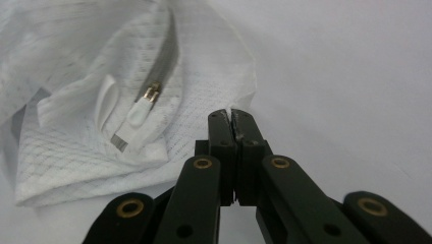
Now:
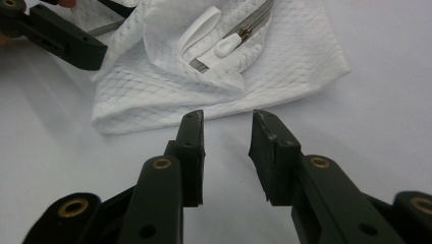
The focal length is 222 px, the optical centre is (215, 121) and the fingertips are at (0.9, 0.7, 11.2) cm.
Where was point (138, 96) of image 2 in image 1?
[58, 174]
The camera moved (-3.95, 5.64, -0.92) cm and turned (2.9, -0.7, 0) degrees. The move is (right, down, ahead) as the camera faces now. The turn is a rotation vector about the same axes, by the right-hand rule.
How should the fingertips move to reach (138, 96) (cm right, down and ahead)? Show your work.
Same point in image 1: (58, 174)
Lens distortion: small
Corrected for the turn = (58, 174) rotated by (-2.9, 0.7, 0) degrees = (60, 186)
Parallax in y = 186 − 96 = 90 px
Pixels from centre = 186 − 121 = 65 px
Depth = (focal length × move down − pixels from centre × move ahead) / parallax = (222 × 5.64 − 65 × (-0.92)) / 90 = (1252.08 − (-59.8)) / 90 = 1311.88 / 90 = 14.6 cm
Right of the camera = (x − centre x) × depth / focal length = (138 − 215) × 14.6 / 222 = -5.1 cm
Down from the camera = (y − centre y) × depth / focal length = (96 − 121) × 14.6 / 222 = -1.6 cm
From the fingertips = (right, down, depth) − fingertips = (-5.1, -1.6, 14.6) − (0.9, 0.7, 11.2) = (-6.0, -2.3, 3.4) cm
Would closing now pinch that exact spot? no
